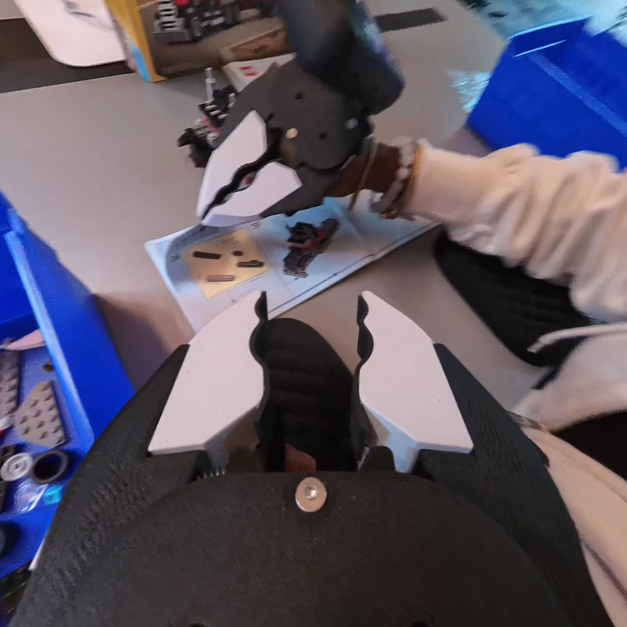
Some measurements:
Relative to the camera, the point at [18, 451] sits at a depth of 18.0 cm.
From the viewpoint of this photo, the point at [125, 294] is 23.2 cm away.
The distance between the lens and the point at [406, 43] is 47.2 cm.
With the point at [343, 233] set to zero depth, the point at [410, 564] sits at -25.5 cm.
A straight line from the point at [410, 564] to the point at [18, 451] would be 26.3 cm long.
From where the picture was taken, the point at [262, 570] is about 4.1 cm away.
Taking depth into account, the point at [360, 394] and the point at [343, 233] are 25.1 cm apart.
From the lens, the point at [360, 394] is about 7.3 cm away.
